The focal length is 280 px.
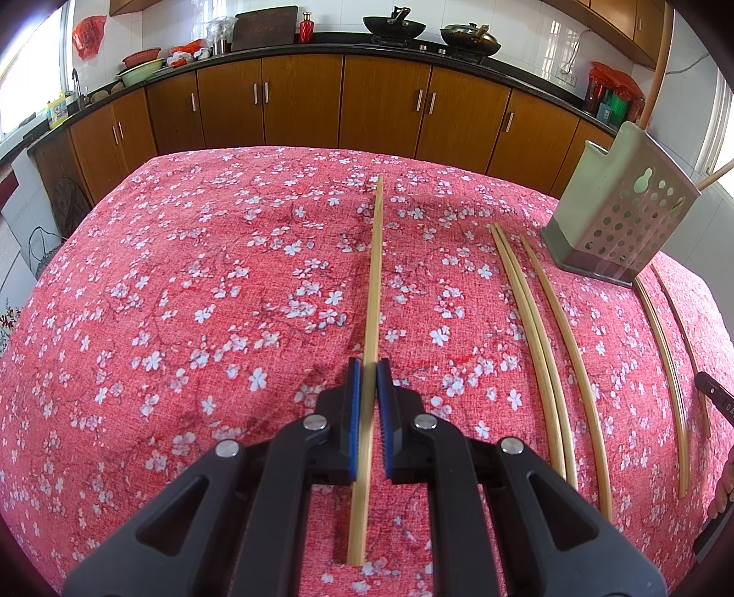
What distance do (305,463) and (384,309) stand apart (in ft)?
0.331

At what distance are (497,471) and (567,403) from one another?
0.106 meters

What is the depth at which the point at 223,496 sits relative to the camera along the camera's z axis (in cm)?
4.8

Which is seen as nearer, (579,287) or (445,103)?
(579,287)

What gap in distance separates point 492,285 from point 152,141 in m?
1.899

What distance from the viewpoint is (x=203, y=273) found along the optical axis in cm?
15.7

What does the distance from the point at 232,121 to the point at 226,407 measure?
1513 millimetres

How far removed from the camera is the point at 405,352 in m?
0.139

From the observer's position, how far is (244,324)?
0.454ft

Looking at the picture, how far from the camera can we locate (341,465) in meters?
0.066

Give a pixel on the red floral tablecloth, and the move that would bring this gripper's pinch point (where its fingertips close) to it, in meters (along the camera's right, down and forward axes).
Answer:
[183,299], offset (-0.108, -0.035, 0.012)

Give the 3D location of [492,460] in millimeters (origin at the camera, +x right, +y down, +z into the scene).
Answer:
(36, 46, 66)

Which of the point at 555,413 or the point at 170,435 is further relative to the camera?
the point at 555,413

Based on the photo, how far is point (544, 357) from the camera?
139mm

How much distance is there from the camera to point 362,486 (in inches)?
3.75

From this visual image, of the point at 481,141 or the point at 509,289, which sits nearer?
the point at 509,289

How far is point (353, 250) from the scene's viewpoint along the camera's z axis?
181mm

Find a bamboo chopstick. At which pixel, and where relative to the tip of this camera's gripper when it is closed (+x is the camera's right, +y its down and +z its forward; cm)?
(372, 285), offset (0.4, -4.3, 2.8)

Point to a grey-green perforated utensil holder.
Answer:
(624, 216)

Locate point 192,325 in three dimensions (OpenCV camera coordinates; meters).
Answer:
(-0.094, 0.014, 0.133)
